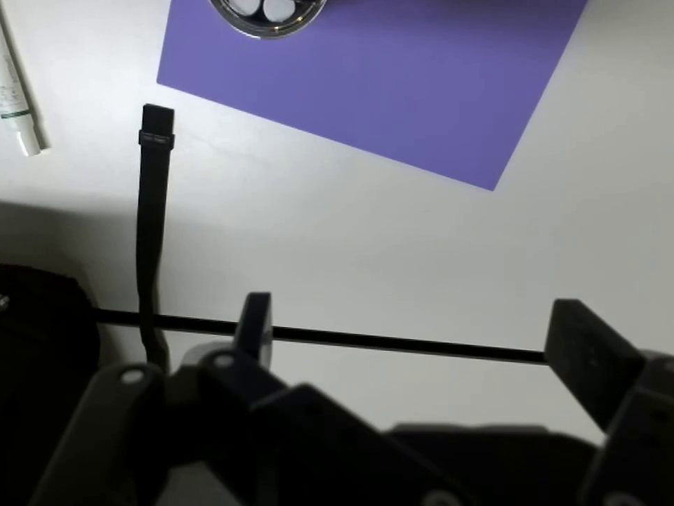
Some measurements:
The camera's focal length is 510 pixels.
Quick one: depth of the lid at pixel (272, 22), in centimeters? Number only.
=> 34.4
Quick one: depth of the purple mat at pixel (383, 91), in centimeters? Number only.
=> 46.0
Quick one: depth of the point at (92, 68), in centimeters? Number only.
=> 43.1
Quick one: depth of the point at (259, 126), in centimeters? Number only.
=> 46.5
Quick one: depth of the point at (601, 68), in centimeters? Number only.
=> 46.7
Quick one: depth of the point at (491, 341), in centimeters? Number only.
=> 59.3
